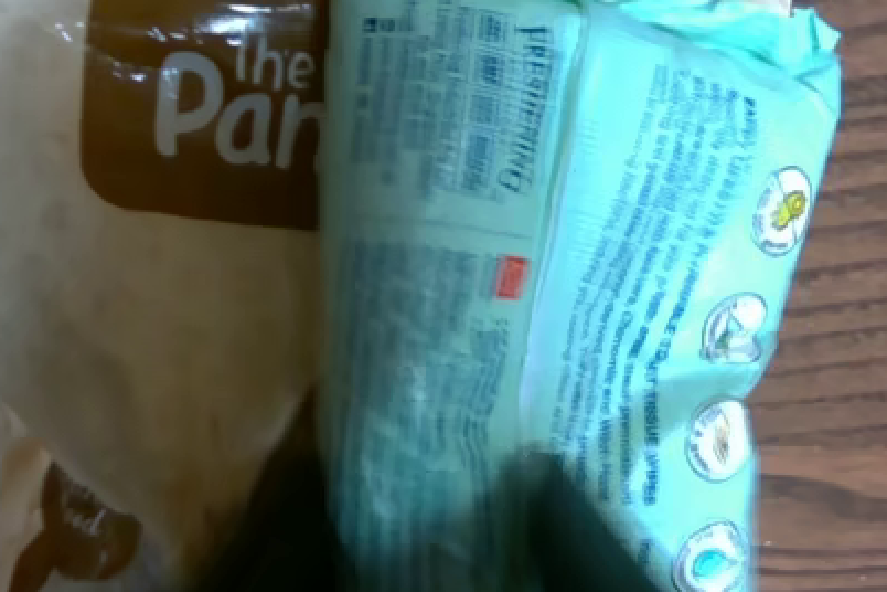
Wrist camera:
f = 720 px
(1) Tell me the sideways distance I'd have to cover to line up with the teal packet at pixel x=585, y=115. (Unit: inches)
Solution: right 0.7 in
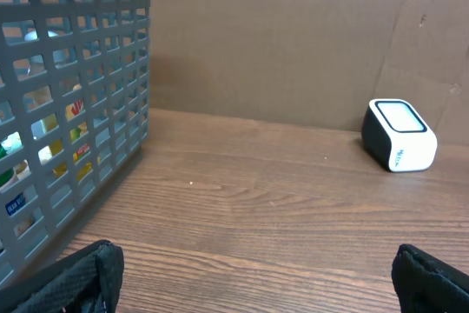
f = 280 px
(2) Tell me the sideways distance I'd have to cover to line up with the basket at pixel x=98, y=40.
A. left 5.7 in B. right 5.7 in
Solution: A.
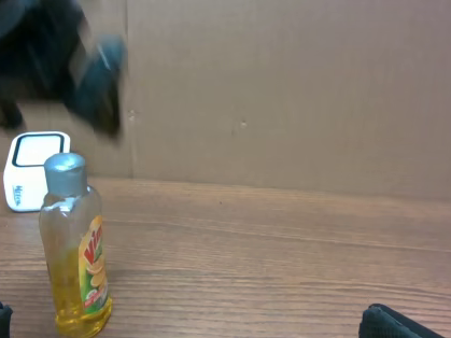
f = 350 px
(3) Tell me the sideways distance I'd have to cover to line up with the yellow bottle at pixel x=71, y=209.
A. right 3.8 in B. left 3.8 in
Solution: B.
